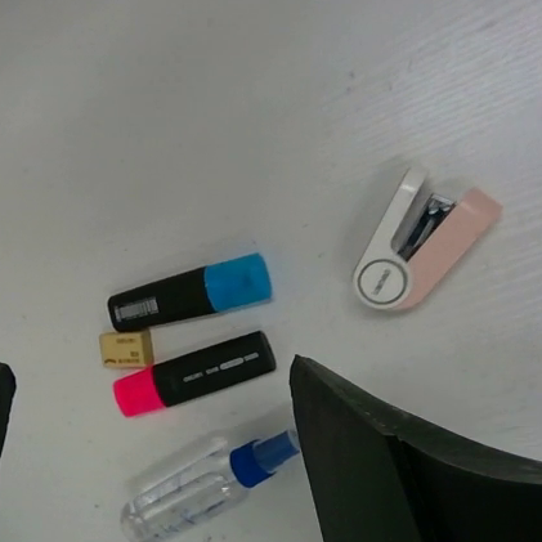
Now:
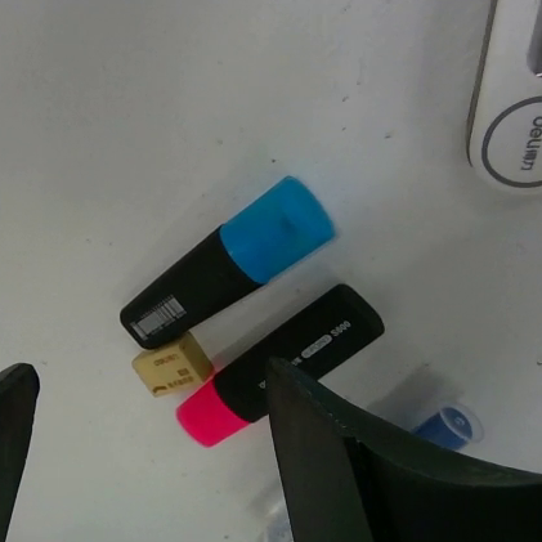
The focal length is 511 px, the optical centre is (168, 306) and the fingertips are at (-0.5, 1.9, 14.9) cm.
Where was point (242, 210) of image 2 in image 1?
[223, 262]
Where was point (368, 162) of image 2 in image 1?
[304, 265]
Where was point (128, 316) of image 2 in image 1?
[115, 300]
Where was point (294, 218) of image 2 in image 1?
[253, 278]
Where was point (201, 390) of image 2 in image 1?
[140, 372]
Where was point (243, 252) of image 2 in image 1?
[214, 287]
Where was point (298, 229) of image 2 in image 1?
[252, 286]
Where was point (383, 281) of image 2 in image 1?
[286, 338]
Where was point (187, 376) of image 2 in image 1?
[135, 358]
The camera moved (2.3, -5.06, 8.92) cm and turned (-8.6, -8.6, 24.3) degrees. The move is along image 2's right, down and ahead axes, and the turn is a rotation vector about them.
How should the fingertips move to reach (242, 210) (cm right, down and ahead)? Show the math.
In image 1: (223, 262)
Lens distortion: small
With the camera's turn undone = (223, 262) rotated by (8.6, 8.6, -24.3) degrees = (262, 147)
Disparity in y = 147 - 210 = -63 px
Pixels from centre = 147 - 306 = -159 px
Depth = (focal length * move down - pixels from centre * move ahead) / disparity = (511 * (-5.06) - (-159) * 8.92) / (-63) = (-2585.66 - (-1418.28)) / (-63) = -1167.38 / (-63) = 18.5 cm
Right of the camera = (x - centre x) * depth / focal length = (242 - 168) * 18.5 / 511 = 2.7 cm
Down from the camera = (y - centre y) * depth / focal length = (210 - 306) * 18.5 / 511 = -3.5 cm
From the fingertips = (right, down, depth) - fingertips = (2.7, -3.5, 18.5) - (-0.5, 1.9, 14.9) = (3.2, -5.4, 3.6) cm
Between the fingers? no
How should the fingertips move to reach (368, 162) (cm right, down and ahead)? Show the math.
In image 1: (304, 265)
Lens distortion: small
With the camera's turn undone = (304, 265) rotated by (8.6, 8.6, -24.3) degrees = (345, 110)
Disparity in y = 110 - 162 = -52 px
Pixels from centre = 110 - 306 = -196 px
Depth = (focal length * move down - pixels from centre * move ahead) / disparity = (511 * (-5.06) - (-196) * 8.92) / (-52) = (-2585.66 - (-1748.32)) / (-52) = -837.34 / (-52) = 16.1 cm
Right of the camera = (x - centre x) * depth / focal length = (368 - 168) * 16.1 / 511 = 6.3 cm
Down from the camera = (y - centre y) * depth / focal length = (162 - 306) * 16.1 / 511 = -4.5 cm
From the fingertips = (right, down, depth) - fingertips = (6.3, -4.5, 16.1) - (-0.5, 1.9, 14.9) = (6.8, -6.4, 1.2) cm
Between the fingers? no
